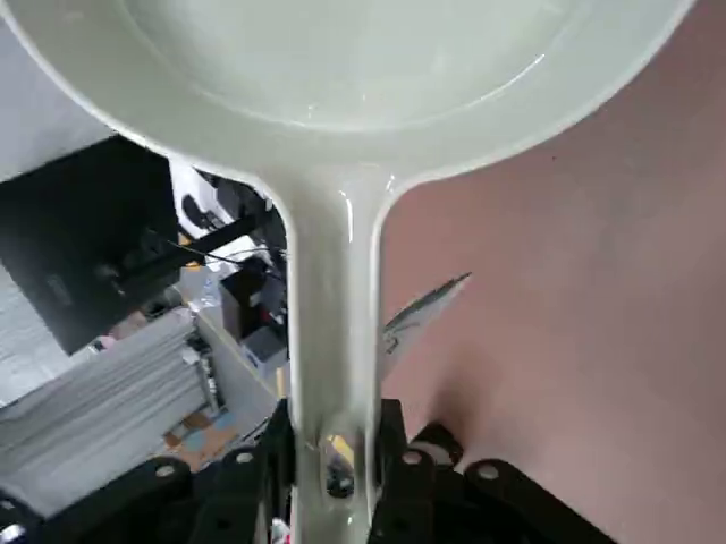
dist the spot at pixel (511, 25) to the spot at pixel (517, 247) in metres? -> 0.406 metres
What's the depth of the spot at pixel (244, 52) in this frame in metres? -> 0.166 metres
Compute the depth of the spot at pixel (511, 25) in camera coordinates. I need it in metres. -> 0.156 metres
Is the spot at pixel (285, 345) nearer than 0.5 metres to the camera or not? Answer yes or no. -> no
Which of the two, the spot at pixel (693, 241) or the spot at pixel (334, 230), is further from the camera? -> the spot at pixel (693, 241)
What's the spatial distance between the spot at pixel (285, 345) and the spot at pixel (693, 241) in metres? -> 0.846 metres
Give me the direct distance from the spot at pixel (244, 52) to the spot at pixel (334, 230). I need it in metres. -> 0.080 metres
